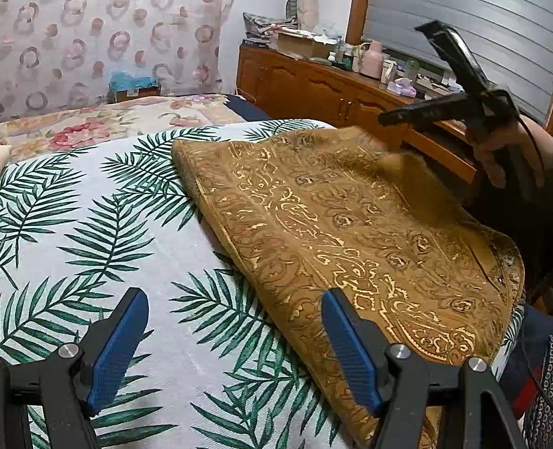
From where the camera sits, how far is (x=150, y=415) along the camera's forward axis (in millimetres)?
116

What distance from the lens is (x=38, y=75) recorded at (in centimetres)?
117.3

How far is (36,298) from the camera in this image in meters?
0.142

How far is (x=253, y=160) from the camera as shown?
0.322 m

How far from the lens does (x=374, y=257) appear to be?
227 millimetres

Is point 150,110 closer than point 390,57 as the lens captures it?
Yes

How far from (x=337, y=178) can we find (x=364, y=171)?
1.56 inches

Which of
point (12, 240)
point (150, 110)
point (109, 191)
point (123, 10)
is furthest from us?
point (123, 10)

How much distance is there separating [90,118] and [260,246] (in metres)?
1.171

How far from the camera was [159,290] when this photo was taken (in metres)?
0.179

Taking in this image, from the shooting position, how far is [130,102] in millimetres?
1141

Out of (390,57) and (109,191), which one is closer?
(109,191)

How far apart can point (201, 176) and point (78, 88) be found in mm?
1836

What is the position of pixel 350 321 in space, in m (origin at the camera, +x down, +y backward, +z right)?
(0.034, -0.098, 0.027)

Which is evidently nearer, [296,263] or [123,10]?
[296,263]

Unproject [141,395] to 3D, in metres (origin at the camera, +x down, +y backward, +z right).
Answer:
(0.092, -0.123, -0.068)

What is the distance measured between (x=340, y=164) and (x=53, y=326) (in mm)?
330

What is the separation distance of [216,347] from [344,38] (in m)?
2.106

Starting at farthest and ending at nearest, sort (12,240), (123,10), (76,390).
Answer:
(123,10), (12,240), (76,390)

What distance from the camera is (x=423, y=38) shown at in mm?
1337

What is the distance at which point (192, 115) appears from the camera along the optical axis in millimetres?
1128

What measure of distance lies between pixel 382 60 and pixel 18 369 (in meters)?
1.876

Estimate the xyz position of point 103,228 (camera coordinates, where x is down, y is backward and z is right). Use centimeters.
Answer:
(0.3, -20.8, -13.9)
